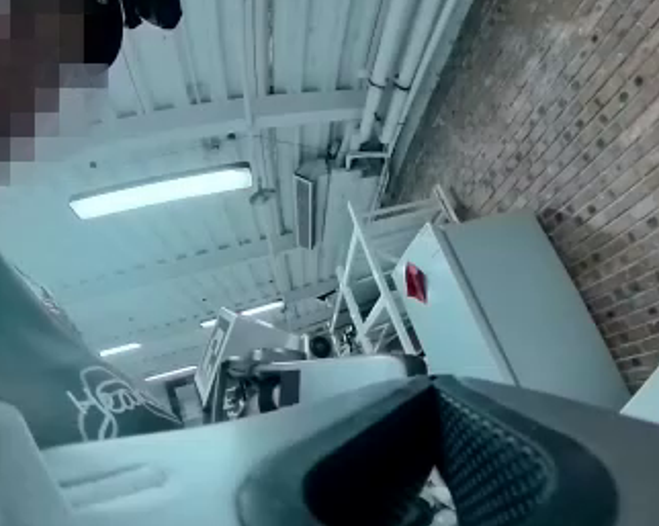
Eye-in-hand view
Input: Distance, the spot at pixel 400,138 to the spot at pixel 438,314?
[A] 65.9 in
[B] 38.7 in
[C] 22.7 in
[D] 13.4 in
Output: A
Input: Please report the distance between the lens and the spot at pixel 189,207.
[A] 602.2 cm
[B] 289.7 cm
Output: B
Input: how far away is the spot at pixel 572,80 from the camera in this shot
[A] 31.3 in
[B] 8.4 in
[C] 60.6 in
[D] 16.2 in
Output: A
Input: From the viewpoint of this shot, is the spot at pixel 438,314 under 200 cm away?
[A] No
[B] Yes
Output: B
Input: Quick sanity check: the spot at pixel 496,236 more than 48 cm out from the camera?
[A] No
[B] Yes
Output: B
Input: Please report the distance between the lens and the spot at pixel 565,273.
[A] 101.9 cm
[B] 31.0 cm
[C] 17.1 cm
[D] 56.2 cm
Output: A
